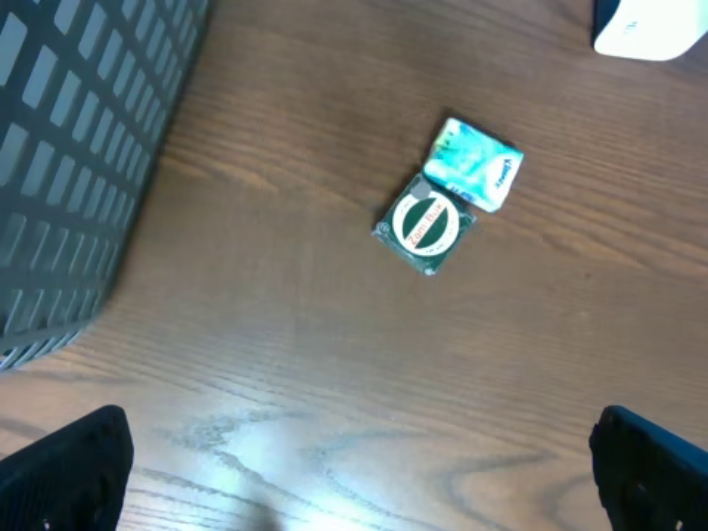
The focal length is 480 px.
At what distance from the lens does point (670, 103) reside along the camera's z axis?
0.458 meters

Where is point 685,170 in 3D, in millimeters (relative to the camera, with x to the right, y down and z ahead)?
(317, -91, 453)

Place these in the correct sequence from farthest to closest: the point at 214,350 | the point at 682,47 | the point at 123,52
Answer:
the point at 682,47, the point at 214,350, the point at 123,52

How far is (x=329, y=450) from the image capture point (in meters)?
0.408

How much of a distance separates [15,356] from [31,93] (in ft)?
0.501

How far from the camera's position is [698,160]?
45.5cm

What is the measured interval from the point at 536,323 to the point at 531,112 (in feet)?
0.644

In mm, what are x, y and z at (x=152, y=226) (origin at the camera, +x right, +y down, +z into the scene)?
(-173, -34, 413)

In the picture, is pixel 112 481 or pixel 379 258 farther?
pixel 379 258

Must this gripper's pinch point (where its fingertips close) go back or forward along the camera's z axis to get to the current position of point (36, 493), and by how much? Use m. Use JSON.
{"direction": "back", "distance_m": 0.026}

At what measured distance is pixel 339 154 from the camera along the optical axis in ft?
1.412

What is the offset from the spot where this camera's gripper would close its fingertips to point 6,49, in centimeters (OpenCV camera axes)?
(-12.5, -11.2, 7.7)

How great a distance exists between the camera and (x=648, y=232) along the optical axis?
44.5 cm

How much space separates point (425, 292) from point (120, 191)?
25.5cm

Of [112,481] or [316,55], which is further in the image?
[316,55]

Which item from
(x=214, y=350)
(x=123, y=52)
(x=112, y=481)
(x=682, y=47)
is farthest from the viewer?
(x=682, y=47)

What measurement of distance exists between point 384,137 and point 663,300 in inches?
11.77

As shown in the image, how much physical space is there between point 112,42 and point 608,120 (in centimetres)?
42.1

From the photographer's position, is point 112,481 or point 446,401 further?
point 446,401

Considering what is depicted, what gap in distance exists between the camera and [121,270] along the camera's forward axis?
409 mm

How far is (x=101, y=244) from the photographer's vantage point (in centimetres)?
33.0

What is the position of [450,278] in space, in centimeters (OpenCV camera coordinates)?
(8.6, 1.1, 42.8)

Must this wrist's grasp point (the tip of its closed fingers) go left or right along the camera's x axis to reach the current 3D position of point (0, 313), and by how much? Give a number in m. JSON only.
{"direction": "left", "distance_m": 0.171}

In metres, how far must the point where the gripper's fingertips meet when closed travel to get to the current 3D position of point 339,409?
0.329

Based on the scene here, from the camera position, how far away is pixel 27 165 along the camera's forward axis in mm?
212

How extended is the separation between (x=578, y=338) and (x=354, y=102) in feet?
0.969

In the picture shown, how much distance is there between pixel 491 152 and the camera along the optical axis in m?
0.407
